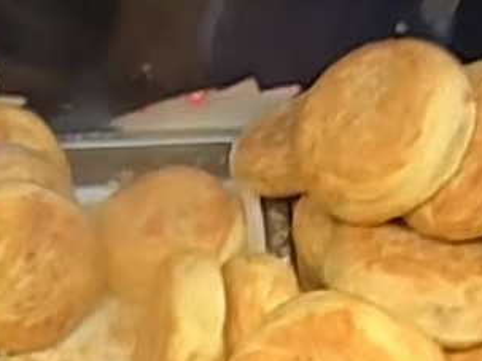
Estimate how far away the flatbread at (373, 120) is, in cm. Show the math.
Endpoints: (384, 40), (384, 223)
Physical size ~ 9.7 cm
Size in pixels = 223 - 40 = 183 px
Focal length ~ 940 px
Depth = focal length * physical size / size in pixels = 940 * 9.7 / 183 = 49.8 cm
